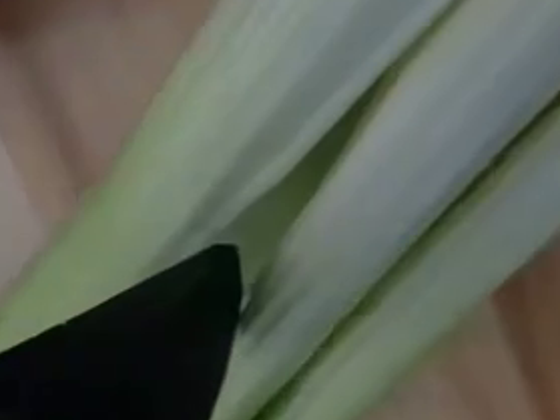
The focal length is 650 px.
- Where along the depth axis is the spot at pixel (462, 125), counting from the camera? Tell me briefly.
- About 3.4 inches.
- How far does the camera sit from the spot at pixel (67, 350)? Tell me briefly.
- 2.9 inches.
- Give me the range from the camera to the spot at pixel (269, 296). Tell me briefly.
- I'd estimate 4.4 inches.
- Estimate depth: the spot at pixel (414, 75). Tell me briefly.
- 3.3 inches from the camera.
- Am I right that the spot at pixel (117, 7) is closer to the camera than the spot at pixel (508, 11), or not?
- no
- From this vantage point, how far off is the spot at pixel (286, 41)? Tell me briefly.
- Its depth is about 3.5 inches.
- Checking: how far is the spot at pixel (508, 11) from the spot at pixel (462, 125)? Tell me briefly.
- Around 0.7 inches.
